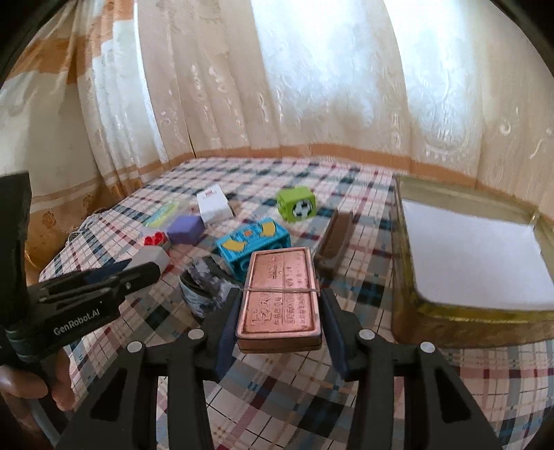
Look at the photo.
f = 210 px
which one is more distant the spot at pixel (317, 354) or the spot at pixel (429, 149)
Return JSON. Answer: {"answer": "spot at pixel (429, 149)"}
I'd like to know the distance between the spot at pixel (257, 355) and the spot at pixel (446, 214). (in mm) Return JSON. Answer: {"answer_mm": 283}
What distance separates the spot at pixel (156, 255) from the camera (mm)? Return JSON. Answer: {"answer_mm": 165}
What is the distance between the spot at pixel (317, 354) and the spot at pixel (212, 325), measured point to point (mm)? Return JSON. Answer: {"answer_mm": 87}
